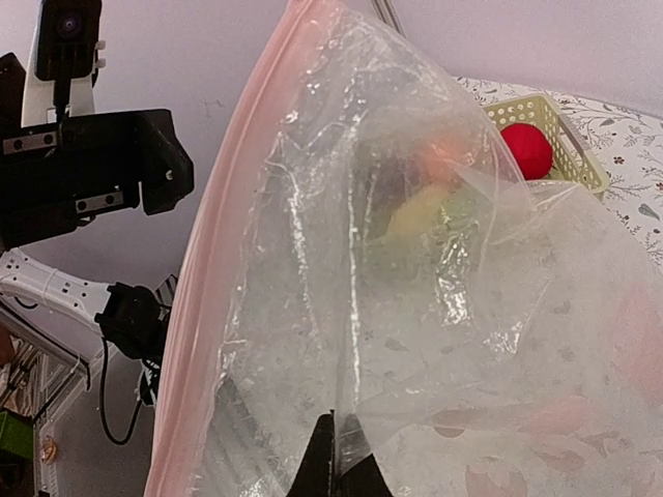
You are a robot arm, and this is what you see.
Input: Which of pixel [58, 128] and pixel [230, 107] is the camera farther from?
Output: Pixel [230, 107]
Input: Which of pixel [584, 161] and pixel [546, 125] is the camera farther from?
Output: Pixel [546, 125]
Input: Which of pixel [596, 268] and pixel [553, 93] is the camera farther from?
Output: Pixel [553, 93]
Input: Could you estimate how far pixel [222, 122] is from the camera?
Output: 62 cm
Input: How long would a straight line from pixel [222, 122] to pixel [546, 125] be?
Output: 55 cm
